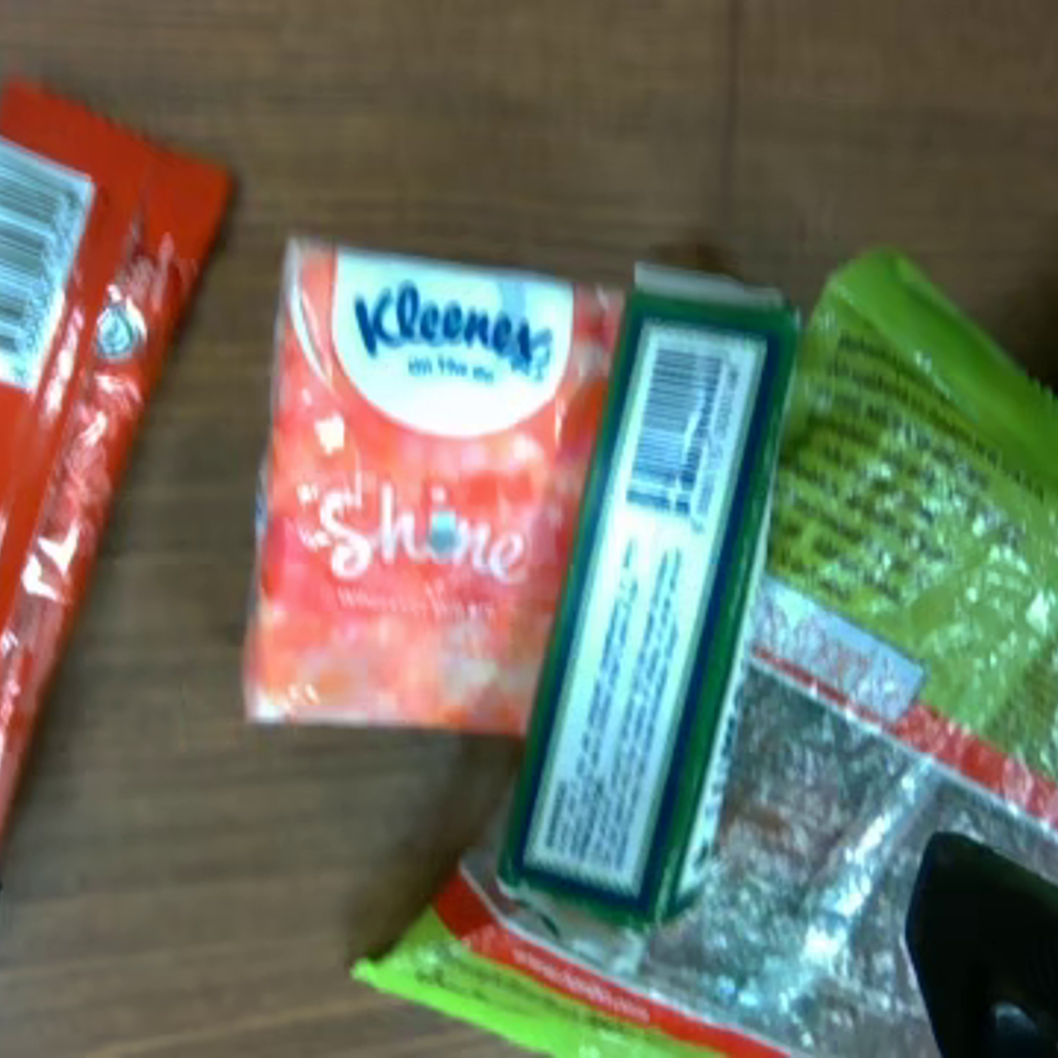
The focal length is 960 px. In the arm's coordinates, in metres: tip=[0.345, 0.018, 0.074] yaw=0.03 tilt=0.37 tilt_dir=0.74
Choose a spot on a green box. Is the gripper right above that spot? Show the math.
Green box: at (615, 812)
Going straight down, the gripper lands at: (349, 679)
Error right in the image ≈ 0.036 m
Error up in the image ≈ -0.016 m
Image right, in the arm's axes = (cos(yaw), sin(yaw)) = (cos(0.03), sin(0.03)) = (1.000, 0.030)
Image up, in the arm's axes = (-sin(yaw), cos(yaw)) = (-0.030, 1.000)
Move = error right * image right + error up * image up = 0.036 * (1.000, 0.030) + (-0.016) * (-0.030, 1.000) = (0.036, -0.015) m
Target = tip + move = (0.345, 0.018) + (0.036, -0.015) = (0.381, 0.003) m
Length of the move = sqrt(0.036^2 + (-0.015)^2) = 0.039 m
Lined up (within 0.02 m)? 0.039 >= 0.02, so no
